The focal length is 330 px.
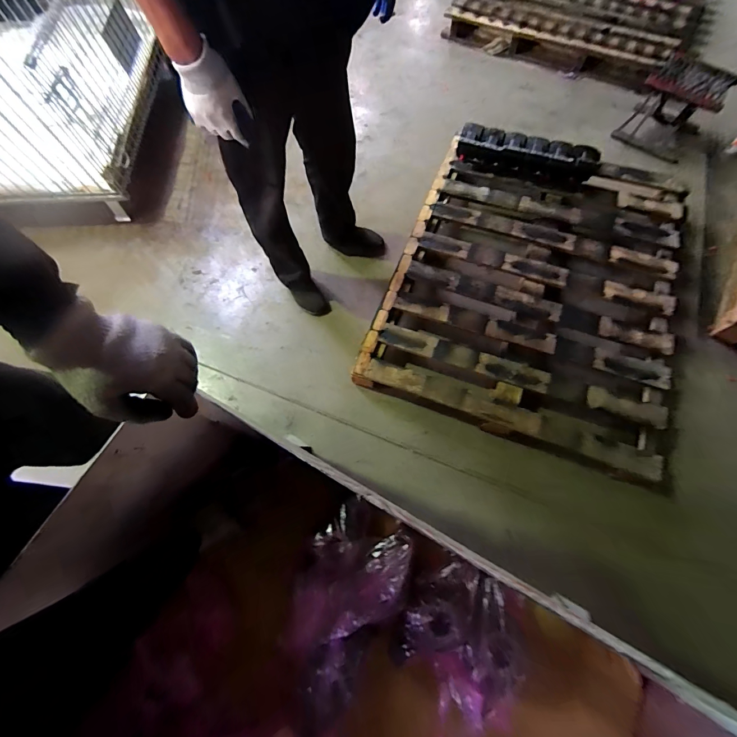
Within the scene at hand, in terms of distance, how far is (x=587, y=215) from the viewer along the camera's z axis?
1203 mm

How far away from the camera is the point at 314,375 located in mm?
1180

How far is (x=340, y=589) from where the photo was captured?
1.994ft

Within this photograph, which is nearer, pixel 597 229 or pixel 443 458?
pixel 443 458

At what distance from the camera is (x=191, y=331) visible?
1.25 m

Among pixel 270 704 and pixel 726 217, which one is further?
pixel 726 217

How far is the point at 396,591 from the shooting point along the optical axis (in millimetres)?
584

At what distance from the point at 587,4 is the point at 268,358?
2.36 metres

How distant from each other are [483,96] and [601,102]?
0.53 m

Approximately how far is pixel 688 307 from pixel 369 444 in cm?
124.0

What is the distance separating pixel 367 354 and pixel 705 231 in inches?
55.75

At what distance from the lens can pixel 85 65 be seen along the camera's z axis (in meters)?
1.20

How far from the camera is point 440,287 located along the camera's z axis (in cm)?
116.6

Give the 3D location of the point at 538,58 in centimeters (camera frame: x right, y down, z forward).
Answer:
(84.5, -154.4, 166.3)

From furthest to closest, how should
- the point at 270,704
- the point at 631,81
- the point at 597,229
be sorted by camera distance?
the point at 631,81 → the point at 597,229 → the point at 270,704

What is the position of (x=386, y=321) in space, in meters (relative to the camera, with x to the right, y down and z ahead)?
(0.061, -0.155, 1.108)

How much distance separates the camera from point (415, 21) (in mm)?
1862

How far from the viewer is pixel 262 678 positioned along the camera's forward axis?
1.975 ft

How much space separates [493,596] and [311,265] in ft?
3.91

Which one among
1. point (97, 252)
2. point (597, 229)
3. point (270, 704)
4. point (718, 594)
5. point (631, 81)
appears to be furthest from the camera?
point (631, 81)

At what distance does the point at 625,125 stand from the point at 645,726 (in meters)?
2.00

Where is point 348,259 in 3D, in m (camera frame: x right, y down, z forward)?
(-0.081, -0.442, 1.360)

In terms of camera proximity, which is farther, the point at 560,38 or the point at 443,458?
the point at 560,38
